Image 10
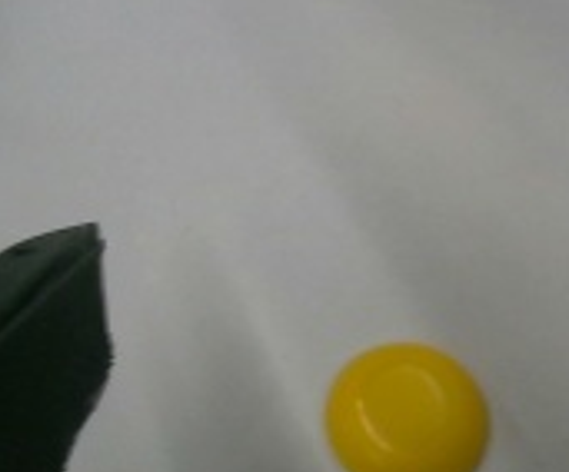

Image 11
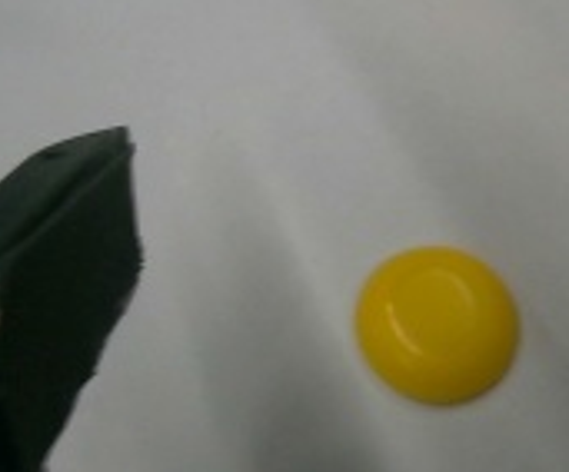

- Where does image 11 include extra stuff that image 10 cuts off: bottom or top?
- Bottom.
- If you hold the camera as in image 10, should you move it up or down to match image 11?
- Down.
